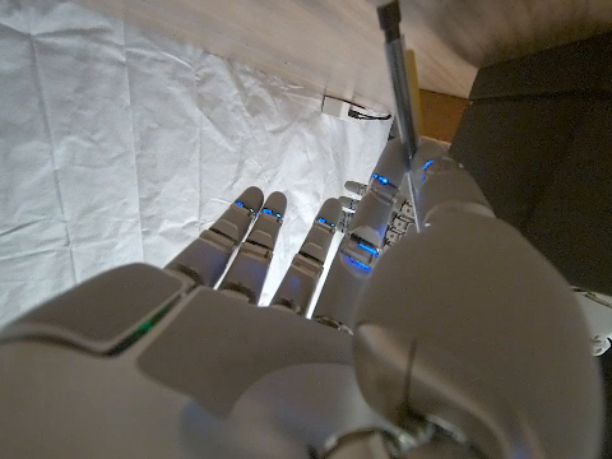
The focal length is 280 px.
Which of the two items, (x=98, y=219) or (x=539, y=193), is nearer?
(x=539, y=193)

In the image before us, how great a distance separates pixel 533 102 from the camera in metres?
0.101

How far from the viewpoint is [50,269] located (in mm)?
518

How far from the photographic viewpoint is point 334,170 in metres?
0.960

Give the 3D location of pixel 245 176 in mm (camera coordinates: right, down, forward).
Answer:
(-148, -121, 718)

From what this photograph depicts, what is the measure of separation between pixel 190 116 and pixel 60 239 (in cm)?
30.1

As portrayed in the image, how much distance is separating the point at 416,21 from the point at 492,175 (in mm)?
69

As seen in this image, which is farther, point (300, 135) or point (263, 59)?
point (300, 135)

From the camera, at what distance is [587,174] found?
0.292 feet

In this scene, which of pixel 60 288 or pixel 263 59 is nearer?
pixel 263 59

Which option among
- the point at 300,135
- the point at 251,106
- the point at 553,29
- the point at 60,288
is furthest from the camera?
the point at 300,135

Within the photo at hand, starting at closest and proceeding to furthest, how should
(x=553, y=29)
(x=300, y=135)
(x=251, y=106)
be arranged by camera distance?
(x=553, y=29) → (x=251, y=106) → (x=300, y=135)

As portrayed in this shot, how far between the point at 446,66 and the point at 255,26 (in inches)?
5.81

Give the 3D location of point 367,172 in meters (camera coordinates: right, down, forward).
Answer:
(0.249, -0.208, 1.111)

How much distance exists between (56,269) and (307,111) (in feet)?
2.071

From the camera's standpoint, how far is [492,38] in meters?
0.113

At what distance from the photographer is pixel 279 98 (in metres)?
0.712

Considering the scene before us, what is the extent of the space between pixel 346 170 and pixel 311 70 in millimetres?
631

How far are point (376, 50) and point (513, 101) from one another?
0.343ft

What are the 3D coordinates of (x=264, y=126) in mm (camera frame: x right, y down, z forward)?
(-99, -232, 705)

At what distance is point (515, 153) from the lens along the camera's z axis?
10.4 cm

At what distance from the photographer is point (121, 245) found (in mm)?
587

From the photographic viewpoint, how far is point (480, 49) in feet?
0.422
